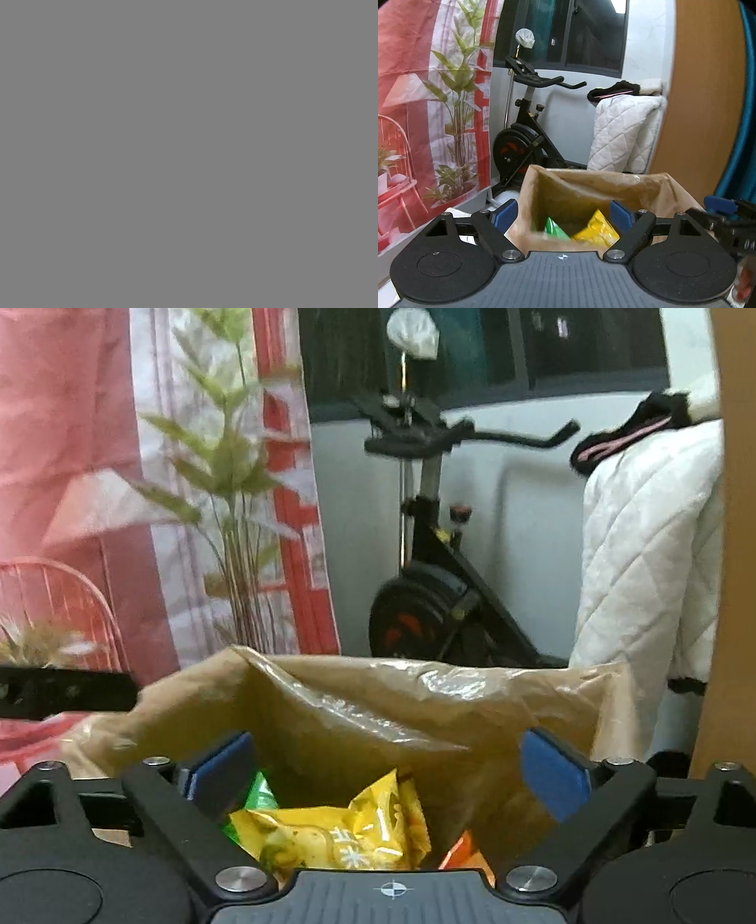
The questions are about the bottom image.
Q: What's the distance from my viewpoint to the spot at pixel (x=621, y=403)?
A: 1051 mm
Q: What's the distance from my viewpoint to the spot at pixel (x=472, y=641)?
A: 1240 mm
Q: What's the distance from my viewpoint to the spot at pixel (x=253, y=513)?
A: 1097 mm
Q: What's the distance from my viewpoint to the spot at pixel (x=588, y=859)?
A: 59 mm
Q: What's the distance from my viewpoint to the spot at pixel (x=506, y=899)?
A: 53 mm
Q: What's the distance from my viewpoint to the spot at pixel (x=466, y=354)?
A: 1570 mm
